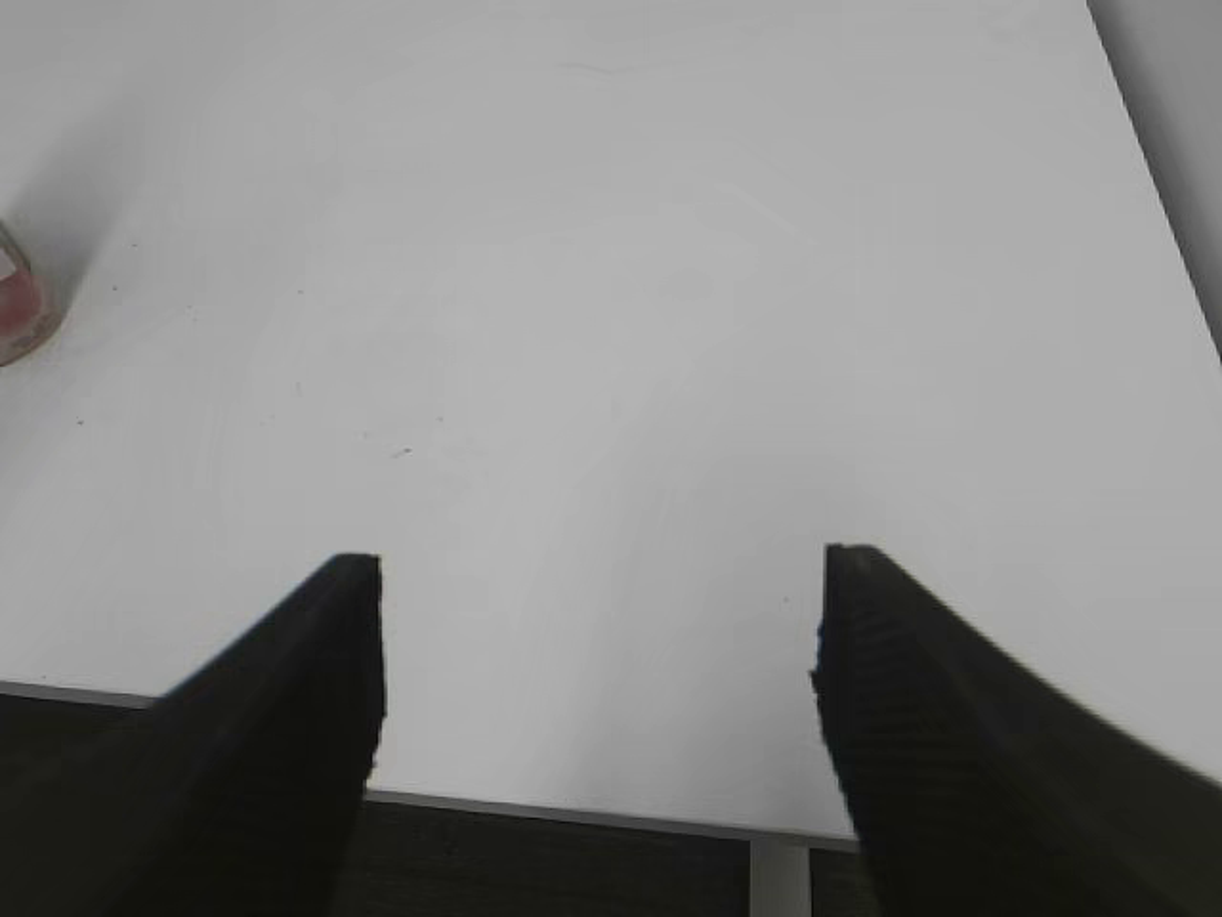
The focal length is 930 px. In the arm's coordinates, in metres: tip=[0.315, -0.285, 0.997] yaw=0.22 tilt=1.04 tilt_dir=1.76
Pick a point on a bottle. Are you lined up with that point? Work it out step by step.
Bottle: pixel (31, 316)
Spot straight below the gripper: (563, 902)
Error right in the image ≈ -0.228 m
Error up in the image ≈ 0.223 m
Image right, in the arm's axes = (cos(yaw), sin(yaw)) = (cos(0.22), sin(0.22)) = (0.976, 0.218)
Image up, in the arm's axes = (-sin(yaw), cos(yaw)) = (-0.218, 0.976)
Move = error right * image right + error up * image up = -0.228 * (0.976, 0.218) + 0.223 * (-0.218, 0.976) = (-0.271, 0.168) m
New position = tip + move = (0.315, -0.285) + (-0.271, 0.168) = (0.044, -0.117) m
Distance to move = sqrt((-0.271)^2 + 0.168^2) = 0.319 m
Lined up (within 0.02 m)? 0.319 >= 0.02, so no
